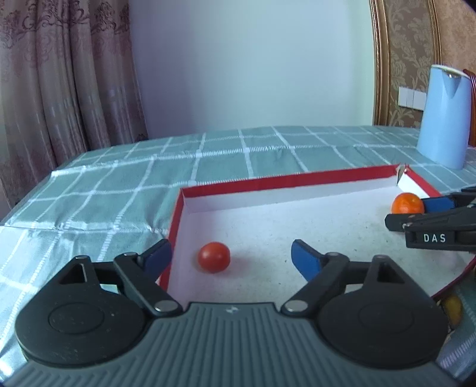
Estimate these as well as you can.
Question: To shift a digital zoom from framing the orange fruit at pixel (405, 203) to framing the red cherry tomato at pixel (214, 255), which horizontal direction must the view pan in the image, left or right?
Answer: Left

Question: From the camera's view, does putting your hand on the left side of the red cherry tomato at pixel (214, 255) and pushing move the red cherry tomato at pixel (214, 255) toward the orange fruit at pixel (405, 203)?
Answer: Yes

